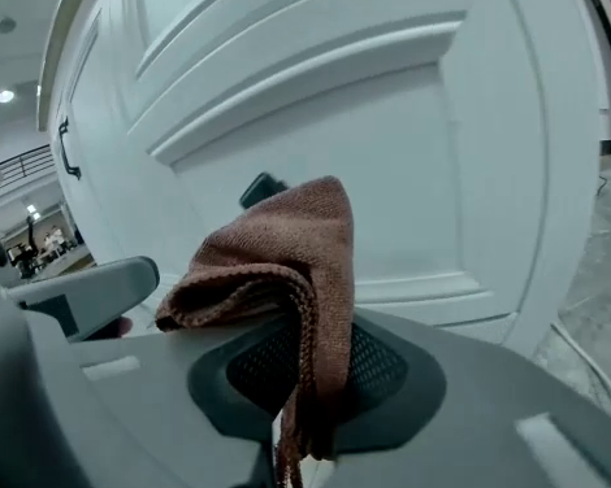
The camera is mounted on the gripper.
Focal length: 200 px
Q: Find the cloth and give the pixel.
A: (290, 260)
